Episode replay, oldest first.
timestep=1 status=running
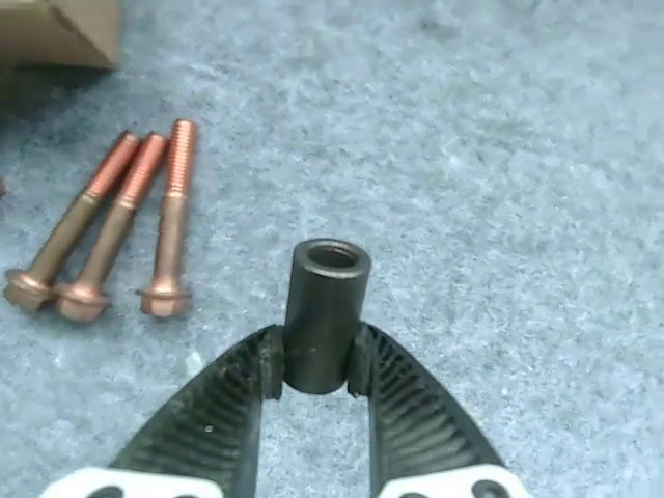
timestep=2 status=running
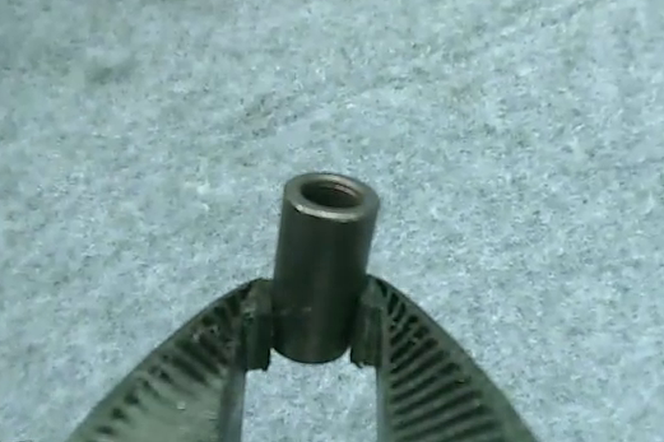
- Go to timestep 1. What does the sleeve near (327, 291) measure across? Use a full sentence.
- A grasp on the sleeve near (327, 291) requires a jaw opening of about 0.7 inches.
